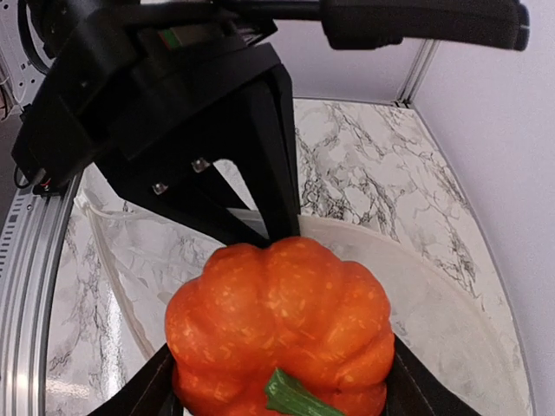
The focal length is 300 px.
(1) Roughly how far is pixel x=309, y=391 from the orange pumpkin @ x=277, y=325 in the actual scene?
Solution: 2.2 centimeters
(2) Report the depth value at the orange pumpkin @ x=277, y=325.
Solution: 7.5 centimeters
(3) Can you see whether pixel x=507, y=165 or pixel x=309, y=391 is farther from the camera?
Solution: pixel x=507, y=165
(4) I'm checking: pixel x=136, y=395 further than 4 centimeters from the camera? (yes/no)
Solution: yes
